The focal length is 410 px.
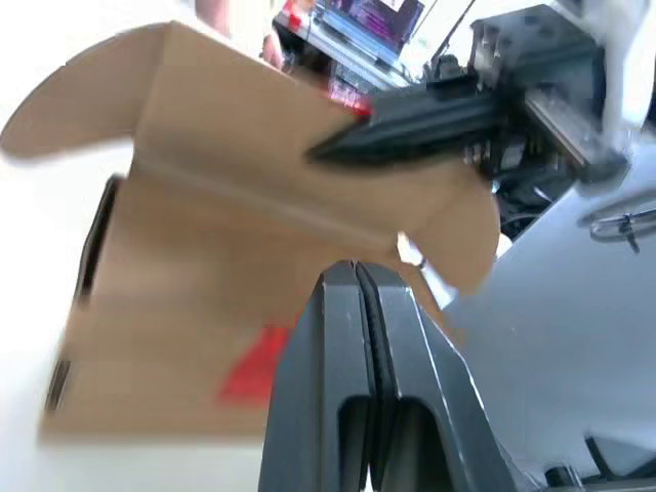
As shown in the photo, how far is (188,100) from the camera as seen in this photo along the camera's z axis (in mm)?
150

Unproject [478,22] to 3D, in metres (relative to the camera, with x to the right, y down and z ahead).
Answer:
(0.059, -0.089, 0.157)

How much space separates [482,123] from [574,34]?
4.3cm

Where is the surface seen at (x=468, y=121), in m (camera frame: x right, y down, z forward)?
(0.056, -0.050, 0.159)

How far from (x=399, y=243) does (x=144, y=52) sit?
0.522 feet

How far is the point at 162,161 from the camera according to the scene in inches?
6.75

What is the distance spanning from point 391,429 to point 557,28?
0.16 m

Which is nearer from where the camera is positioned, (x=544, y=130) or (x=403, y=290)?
(x=403, y=290)

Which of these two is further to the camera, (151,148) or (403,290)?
(151,148)

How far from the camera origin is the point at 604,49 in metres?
0.14

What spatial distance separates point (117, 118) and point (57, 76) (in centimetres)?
2.2

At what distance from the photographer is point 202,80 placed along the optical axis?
145 mm

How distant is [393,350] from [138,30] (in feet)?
0.45

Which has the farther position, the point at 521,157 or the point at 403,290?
the point at 521,157

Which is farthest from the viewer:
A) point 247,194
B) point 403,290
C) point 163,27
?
point 247,194

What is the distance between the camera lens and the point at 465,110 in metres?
0.16

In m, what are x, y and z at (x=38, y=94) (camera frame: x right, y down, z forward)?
(-0.099, -0.053, 0.137)

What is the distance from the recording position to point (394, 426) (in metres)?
0.06

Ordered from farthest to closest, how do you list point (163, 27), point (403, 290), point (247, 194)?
1. point (247, 194)
2. point (163, 27)
3. point (403, 290)

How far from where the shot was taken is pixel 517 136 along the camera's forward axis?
166 mm

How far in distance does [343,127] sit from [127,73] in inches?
3.16

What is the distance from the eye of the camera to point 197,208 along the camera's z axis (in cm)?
17.2

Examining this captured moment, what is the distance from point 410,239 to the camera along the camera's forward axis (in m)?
0.24
